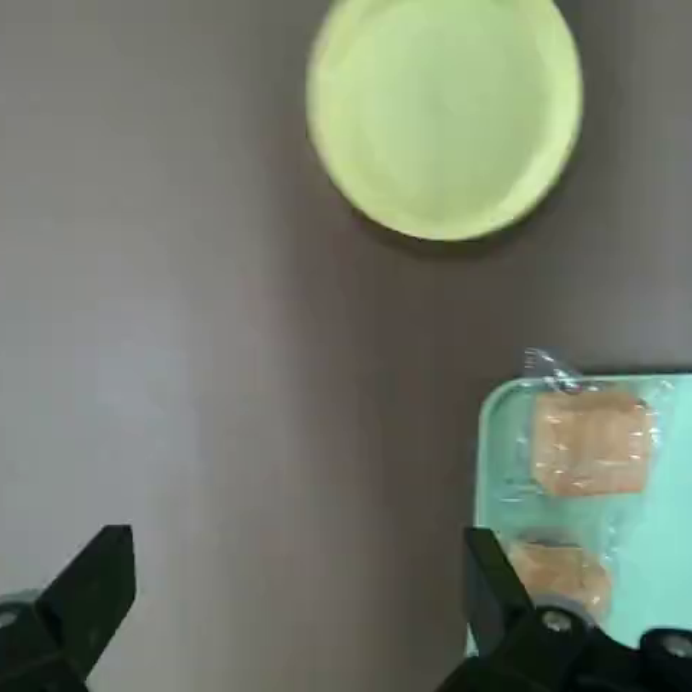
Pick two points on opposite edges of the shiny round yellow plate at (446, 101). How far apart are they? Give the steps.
True size ≈ 18.8 cm
Edges: (309, 120), (580, 120)
Size in the image = 580 − 309 = 271 px
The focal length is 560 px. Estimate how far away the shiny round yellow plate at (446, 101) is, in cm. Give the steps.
Distance from the camera = focal length × true size ÷ size in the image = 560 × 18.8 ÷ 271 = 38.8 cm
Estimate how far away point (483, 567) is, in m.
0.118
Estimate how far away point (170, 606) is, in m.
0.444
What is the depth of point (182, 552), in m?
0.436
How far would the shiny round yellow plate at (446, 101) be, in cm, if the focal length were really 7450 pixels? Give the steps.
Distance from the camera = focal length × true size ÷ size in the image = 7450 × 18.8 ÷ 271 = 516.8 cm
